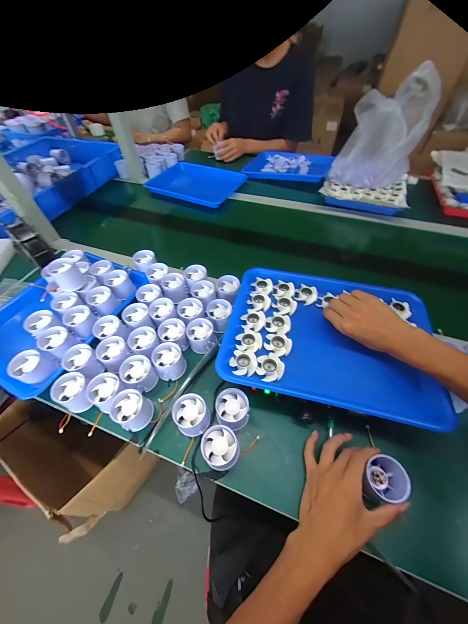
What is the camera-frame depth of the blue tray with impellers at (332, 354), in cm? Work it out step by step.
Edge pixels: (216, 357), (455, 414)
Actual size across the line of sight ≈ 44.3 cm
Size in the image = √((455 - 216)² + (414 - 357)²) = 246 px
Focal length ≈ 240 px
Distance = focal length × actual size / size in the image = 240 × 44.3 / 246 = 43.2 cm
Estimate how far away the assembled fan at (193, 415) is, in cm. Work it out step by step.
Edge pixels: (190, 393), (190, 437)
Actual size across the line of sight ≈ 7.3 cm
Size in the image = 437 - 393 = 44 px
Distance = focal length × actual size / size in the image = 240 × 7.3 / 44 = 39.8 cm
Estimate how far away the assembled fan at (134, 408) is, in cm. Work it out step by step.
Edge pixels: (114, 398), (150, 423)
Actual size across the line of sight ≈ 7.3 cm
Size in the image = √((150 - 114)² + (423 - 398)²) = 44 px
Distance = focal length × actual size / size in the image = 240 × 7.3 / 44 = 39.8 cm
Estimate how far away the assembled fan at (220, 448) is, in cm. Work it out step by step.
Edge pixels: (220, 424), (220, 471)
Actual size across the line of sight ≈ 7.2 cm
Size in the image = 471 - 424 = 47 px
Distance = focal length × actual size / size in the image = 240 × 7.2 / 47 = 36.8 cm
